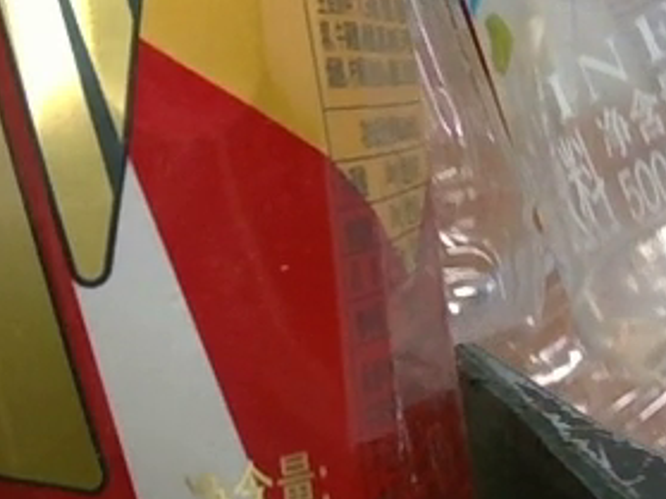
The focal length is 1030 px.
Seen from the camera, point [392, 53] lies at a depth of 3.9 inches.
As the crow flies, point [13, 192] to point [194, 411] is 0.9 inches.
The camera's distance to point [13, 192] comes out to 3.1 inches.
